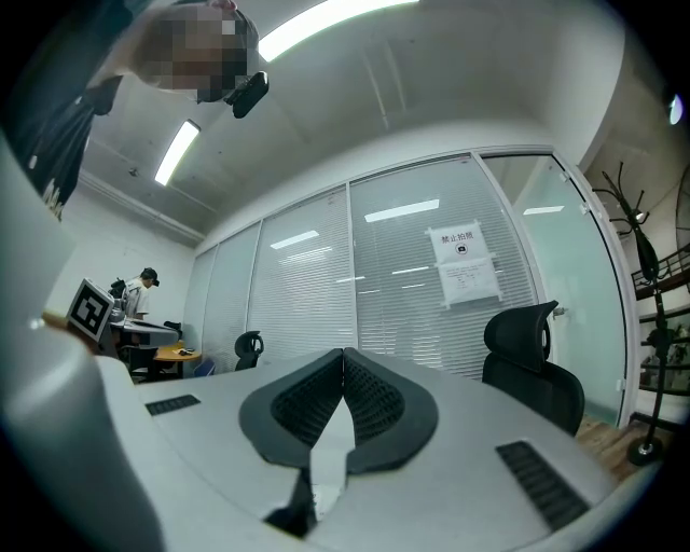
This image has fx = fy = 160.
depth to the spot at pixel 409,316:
33 inches.
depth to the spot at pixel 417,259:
36 inches.
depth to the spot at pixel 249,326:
53 inches.
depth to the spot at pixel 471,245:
32 inches.
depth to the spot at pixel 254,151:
79 inches.
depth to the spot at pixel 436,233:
36 inches.
